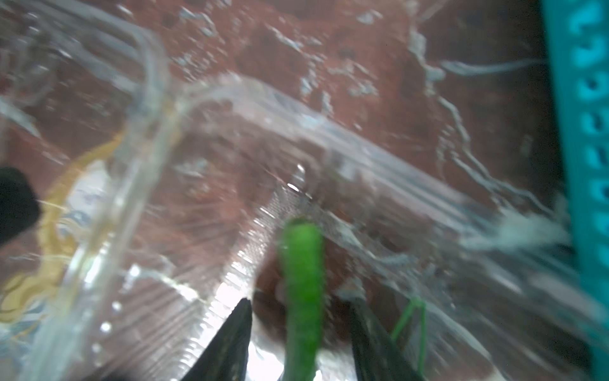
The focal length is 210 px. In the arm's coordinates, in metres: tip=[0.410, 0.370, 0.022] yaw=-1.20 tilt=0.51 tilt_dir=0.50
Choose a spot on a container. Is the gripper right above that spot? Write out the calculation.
Container: pixel (235, 162)
Spot straight below the gripper: (300, 307)
Offset right in the image ≈ -0.031 m
Offset up in the image ≈ 0.061 m
Image right, in the arm's axes = (cos(yaw), sin(yaw)) = (cos(-1.20), sin(-1.20)) = (0.362, -0.932)
Image up, in the arm's axes = (-sin(yaw), cos(yaw)) = (0.932, 0.362)
Move = offset right × image right + offset up × image up = -0.031 × (0.362, -0.932) + 0.061 × (0.932, 0.362) = (0.046, 0.051) m
Target = tip + move = (0.410, 0.370) + (0.046, 0.051) = (0.456, 0.421) m
Length of the move = √(0.046² + 0.051²) = 0.069 m
Lined up (within 0.02 m)? 0.069 ≥ 0.02, so no
